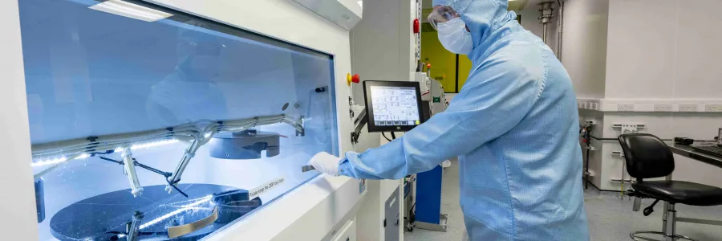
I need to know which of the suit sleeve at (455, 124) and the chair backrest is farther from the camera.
the chair backrest
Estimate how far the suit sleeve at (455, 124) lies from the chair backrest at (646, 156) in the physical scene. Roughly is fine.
2.3 m
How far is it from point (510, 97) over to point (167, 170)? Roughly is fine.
0.8 m
